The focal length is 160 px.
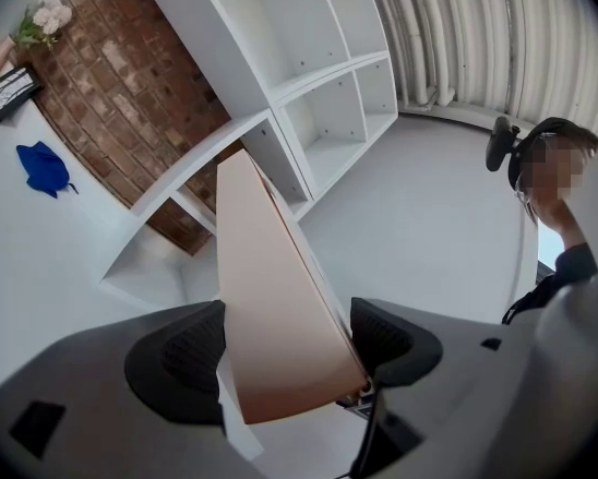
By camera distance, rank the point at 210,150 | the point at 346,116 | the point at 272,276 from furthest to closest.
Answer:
the point at 346,116 > the point at 210,150 > the point at 272,276

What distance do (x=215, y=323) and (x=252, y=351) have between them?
0.077 feet

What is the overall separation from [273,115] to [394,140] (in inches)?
45.62

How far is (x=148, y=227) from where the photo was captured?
0.395 meters

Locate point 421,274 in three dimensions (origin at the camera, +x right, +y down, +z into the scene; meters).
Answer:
(0.468, 0.141, 0.549)

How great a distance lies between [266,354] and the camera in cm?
7.2

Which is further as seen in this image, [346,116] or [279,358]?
[346,116]

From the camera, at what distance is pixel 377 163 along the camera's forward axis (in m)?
0.939

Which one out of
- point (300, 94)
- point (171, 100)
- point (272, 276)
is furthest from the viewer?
point (171, 100)

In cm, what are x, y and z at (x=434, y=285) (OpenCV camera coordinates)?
(50.1, 17.9, 51.0)

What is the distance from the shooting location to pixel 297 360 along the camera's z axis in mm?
67

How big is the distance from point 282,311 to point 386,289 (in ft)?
2.039

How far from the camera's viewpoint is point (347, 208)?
839mm

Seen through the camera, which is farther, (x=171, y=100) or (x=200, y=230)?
(x=200, y=230)

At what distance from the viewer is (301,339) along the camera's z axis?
7.1 centimetres

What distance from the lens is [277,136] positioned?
0.311m

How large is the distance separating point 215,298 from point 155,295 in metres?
0.156

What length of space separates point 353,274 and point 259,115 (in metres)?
0.626

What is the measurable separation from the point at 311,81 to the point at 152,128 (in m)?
0.476

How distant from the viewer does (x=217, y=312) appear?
7.8cm

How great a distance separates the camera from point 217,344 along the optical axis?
0.076 metres

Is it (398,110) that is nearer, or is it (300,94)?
(300,94)

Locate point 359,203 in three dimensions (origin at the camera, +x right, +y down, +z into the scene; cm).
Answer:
(32.1, -18.6, 82.6)
